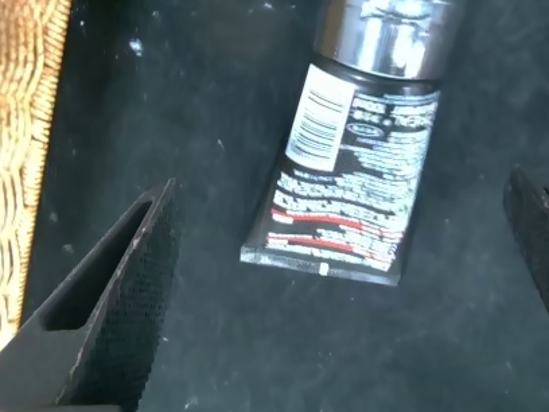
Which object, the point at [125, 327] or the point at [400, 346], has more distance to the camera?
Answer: the point at [400, 346]
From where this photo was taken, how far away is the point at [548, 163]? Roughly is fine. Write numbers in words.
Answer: seven inches
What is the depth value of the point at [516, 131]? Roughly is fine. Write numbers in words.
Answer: seven inches
